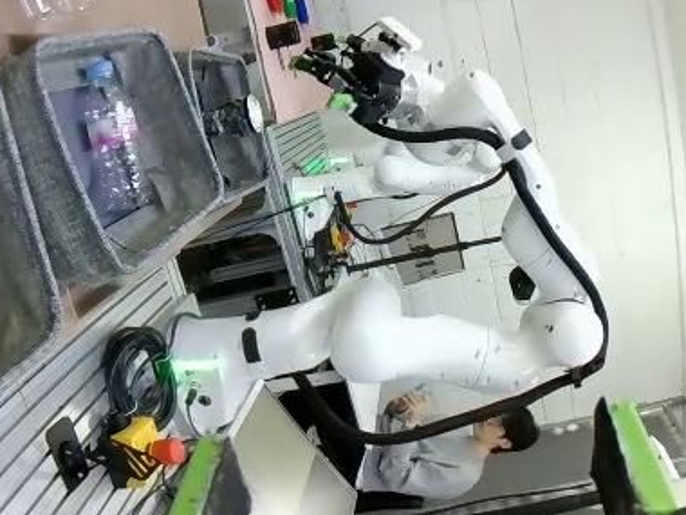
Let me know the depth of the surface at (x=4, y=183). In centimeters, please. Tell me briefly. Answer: Looking through the camera, the surface at (x=4, y=183) is about 45.2 centimeters away.
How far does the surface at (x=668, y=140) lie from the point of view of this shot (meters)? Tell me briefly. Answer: The camera sees the surface at (x=668, y=140) at a depth of 3.394 meters.
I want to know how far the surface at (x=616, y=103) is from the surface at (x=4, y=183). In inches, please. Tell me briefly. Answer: The real-world distance between the surface at (x=616, y=103) and the surface at (x=4, y=183) is approximately 138.9 inches.
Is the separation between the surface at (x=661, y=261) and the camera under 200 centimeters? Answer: No
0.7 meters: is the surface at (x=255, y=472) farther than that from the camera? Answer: Yes
